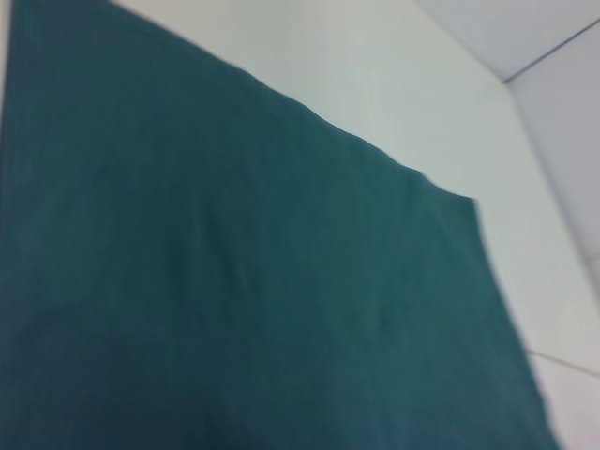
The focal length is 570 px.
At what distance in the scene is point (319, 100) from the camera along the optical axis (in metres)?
0.551

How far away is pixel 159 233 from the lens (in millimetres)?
336

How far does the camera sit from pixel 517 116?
1047 millimetres

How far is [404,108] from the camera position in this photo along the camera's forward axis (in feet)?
2.272

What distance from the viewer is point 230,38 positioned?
0.488 m

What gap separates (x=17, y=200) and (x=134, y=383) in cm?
10.7

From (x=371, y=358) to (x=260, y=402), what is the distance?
11.8 centimetres

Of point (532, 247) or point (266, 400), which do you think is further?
point (532, 247)

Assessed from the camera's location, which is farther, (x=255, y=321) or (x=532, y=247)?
(x=532, y=247)

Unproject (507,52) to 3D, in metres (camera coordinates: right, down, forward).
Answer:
(0.381, -0.315, 1.028)

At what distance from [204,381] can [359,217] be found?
23.7 cm

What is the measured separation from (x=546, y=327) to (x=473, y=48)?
550 mm

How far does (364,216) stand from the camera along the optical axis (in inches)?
20.02

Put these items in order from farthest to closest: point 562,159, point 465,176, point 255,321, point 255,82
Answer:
point 562,159 > point 465,176 > point 255,82 > point 255,321

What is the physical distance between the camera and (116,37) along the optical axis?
386 mm

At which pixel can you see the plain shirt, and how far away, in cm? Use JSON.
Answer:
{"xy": [234, 281], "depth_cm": 36.0}

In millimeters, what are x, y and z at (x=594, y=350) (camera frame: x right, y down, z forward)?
(395, 160, 757)

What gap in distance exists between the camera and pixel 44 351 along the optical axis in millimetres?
258
